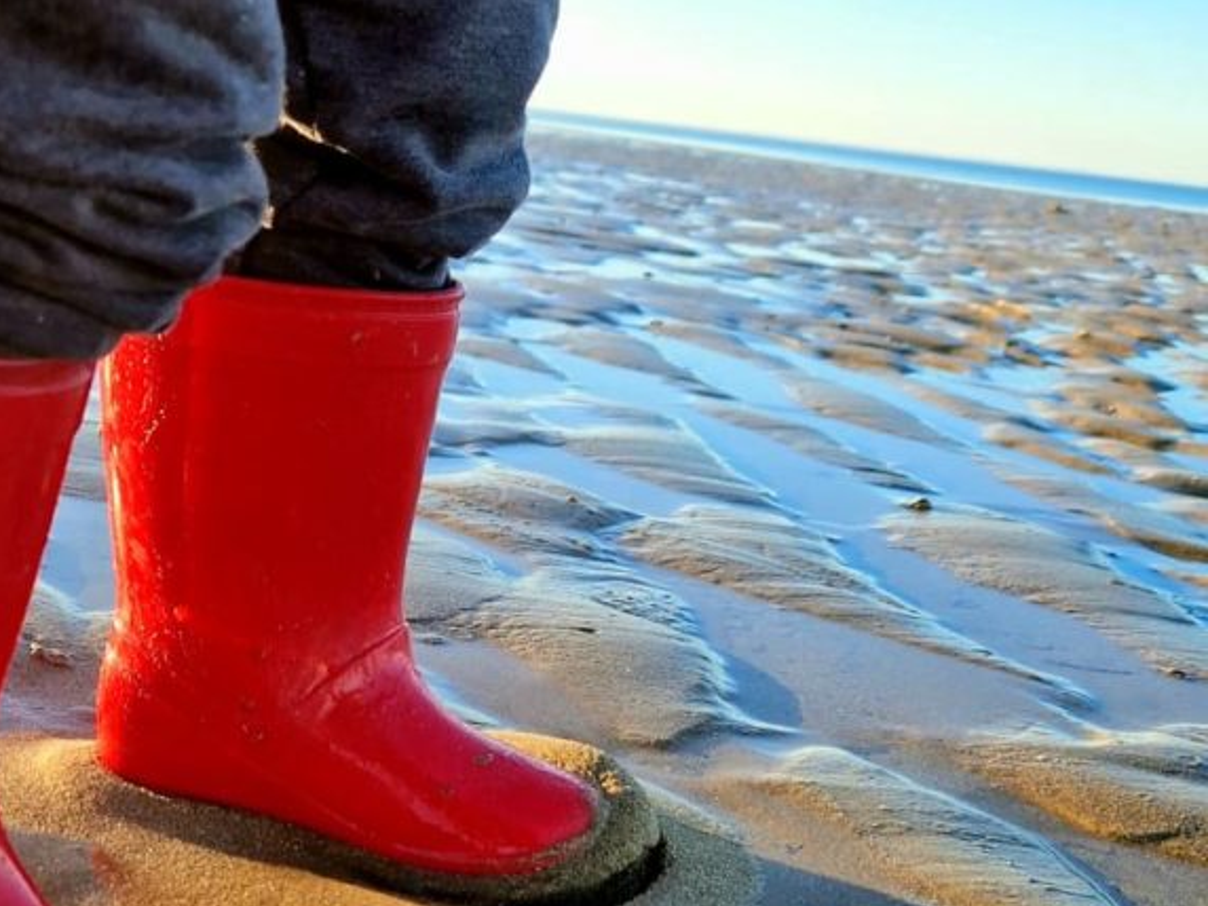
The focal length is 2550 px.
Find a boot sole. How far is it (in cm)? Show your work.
Location: (539, 890)
Edge pixels: (131, 786), (664, 847)
Size in pixels = √((664 − 131)² + (847 − 786)²) = 536 px
Physical size ≈ 15.9 cm
Distance = focal length × physical size ÷ size in pixels = 2550 × 15.9 ÷ 536 = 75.6 cm
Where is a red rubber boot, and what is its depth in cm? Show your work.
Location: (315, 605)
Edge pixels: (186, 307), (450, 894)
Size in pixels = √((450 − 186)² + (894 − 307)²) = 644 px
Physical size ≈ 19.0 cm
Distance = focal length × physical size ÷ size in pixels = 2550 × 19.0 ÷ 644 = 75.2 cm
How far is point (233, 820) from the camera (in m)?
0.76
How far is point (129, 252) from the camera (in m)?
0.57
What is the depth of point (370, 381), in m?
0.73
